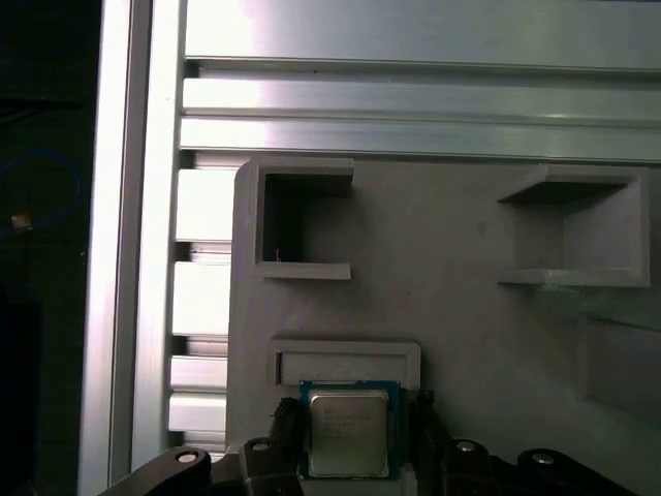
Find the true width of the grey fixture block at (x=581, y=217).
[A] 0.9 inches
[B] 1.8 inches
B
How distant is the grey plastic block at (x=296, y=361) from the grey fixture block at (x=581, y=217)?
[A] 8.7 inches
[B] 2.6 inches
[C] 1.4 inches
[D] 4.7 inches
D
What's the camera's distance to the grey fixture block at (x=581, y=217)?
[A] 13.0 inches
[B] 28.5 inches
[C] 6.0 inches
C
How far off is the grey plastic block at (x=296, y=361) from whoever took this picture?
[A] 6.2 inches
[B] 3.1 inches
A
